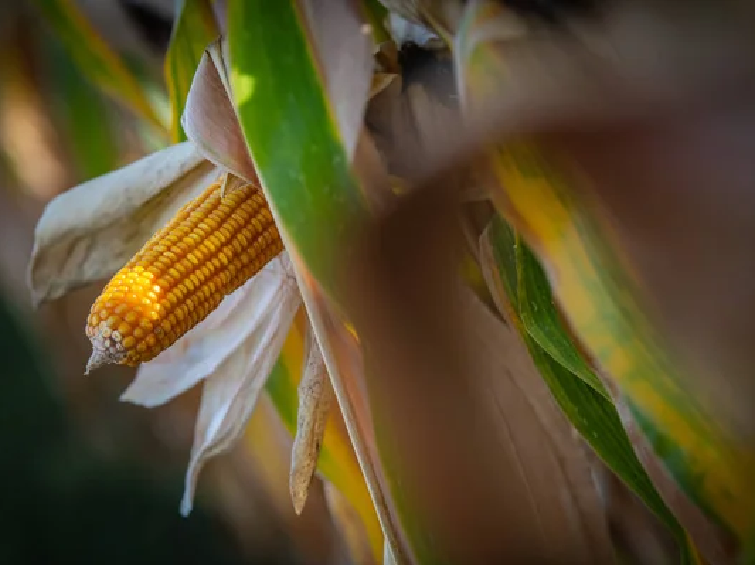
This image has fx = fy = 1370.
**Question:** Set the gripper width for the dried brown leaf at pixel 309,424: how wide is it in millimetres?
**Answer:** 16 mm

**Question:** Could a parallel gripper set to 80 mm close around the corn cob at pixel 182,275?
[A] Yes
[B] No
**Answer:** [A] Yes

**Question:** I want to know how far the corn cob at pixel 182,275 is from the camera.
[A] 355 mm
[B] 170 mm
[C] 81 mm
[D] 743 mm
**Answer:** [D] 743 mm

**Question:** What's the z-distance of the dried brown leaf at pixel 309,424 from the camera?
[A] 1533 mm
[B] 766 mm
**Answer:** [B] 766 mm

